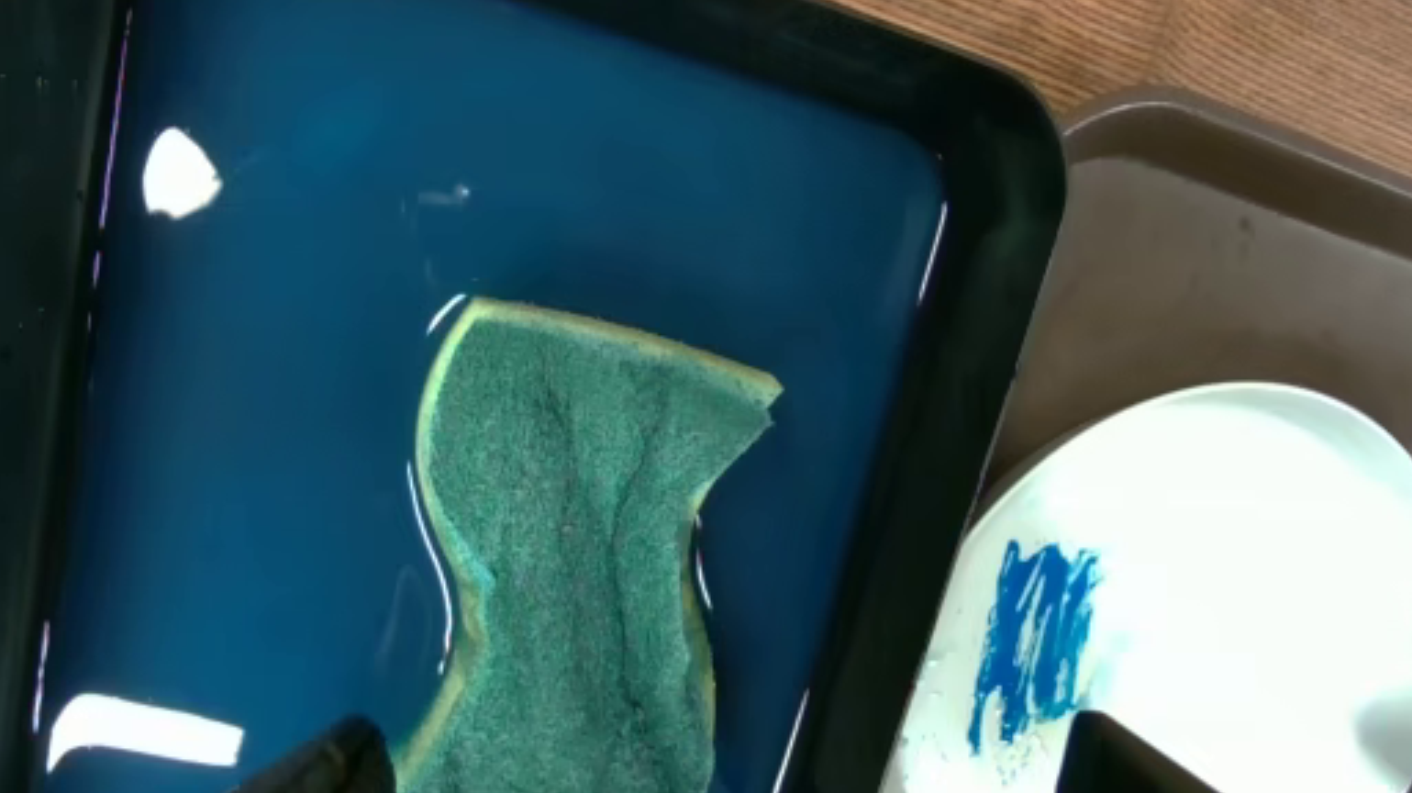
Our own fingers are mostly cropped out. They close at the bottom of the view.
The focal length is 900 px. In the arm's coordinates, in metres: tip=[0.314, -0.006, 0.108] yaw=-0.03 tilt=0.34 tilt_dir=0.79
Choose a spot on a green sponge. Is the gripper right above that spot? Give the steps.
Green sponge: pixel (590, 419)
Spot straight below the gripper: (619, 518)
Error right in the picture ~ -0.006 m
Error up in the picture ~ 0.021 m
Picture right, in the arm's axes = (cos(yaw), sin(yaw)) = (cos(-0.03), sin(-0.03)) = (1.000, -0.030)
Picture up, in the arm's axes = (-sin(yaw), cos(yaw)) = (0.030, 1.000)
Move = error right * picture right + error up * picture up = -0.006 * (1.000, -0.030) + 0.021 * (0.030, 1.000) = (-0.005, 0.021) m
New position = tip + move = (0.314, -0.006) + (-0.005, 0.021) = (0.309, 0.015) m
Length of the move = sqrt((-0.005)**2 + 0.021**2) = 0.022 m
Lined up (within 0.02 m)? 0.022 >= 0.02, so no
